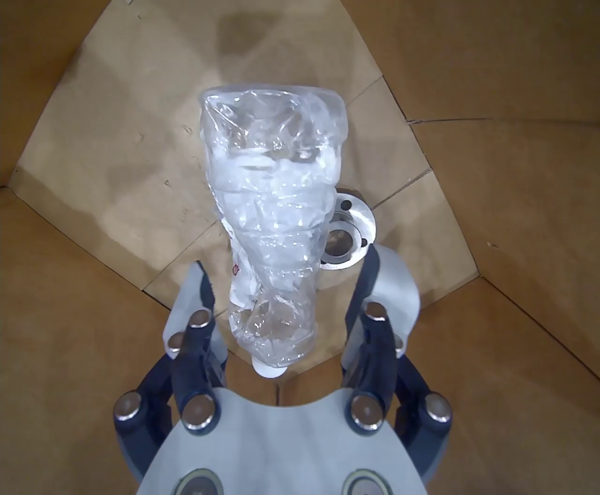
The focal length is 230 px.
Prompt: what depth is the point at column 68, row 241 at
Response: The point at column 68, row 241 sits 6.0 in from the camera.

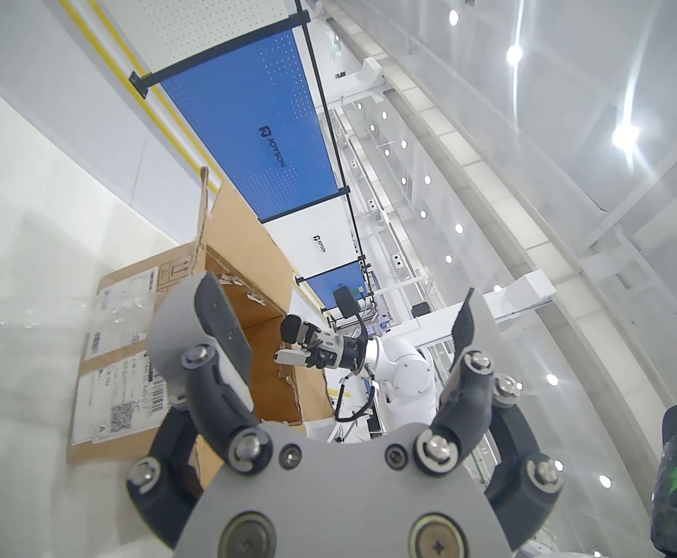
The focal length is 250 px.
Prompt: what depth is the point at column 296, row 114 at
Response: The point at column 296, row 114 sits 75.0 in from the camera.

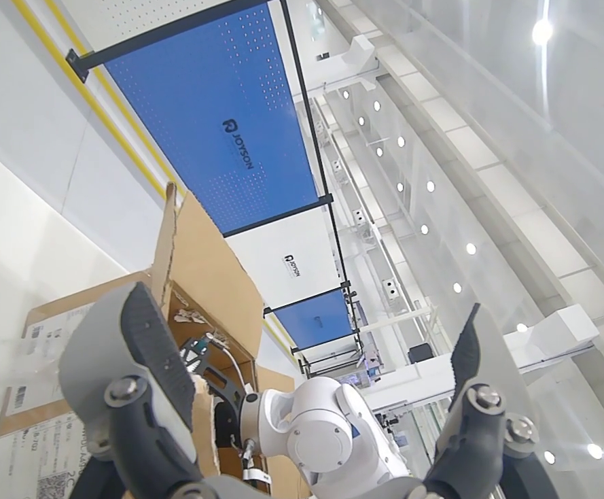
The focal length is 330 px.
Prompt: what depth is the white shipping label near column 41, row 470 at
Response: The white shipping label near column 41, row 470 sits 9.9 in from the camera.

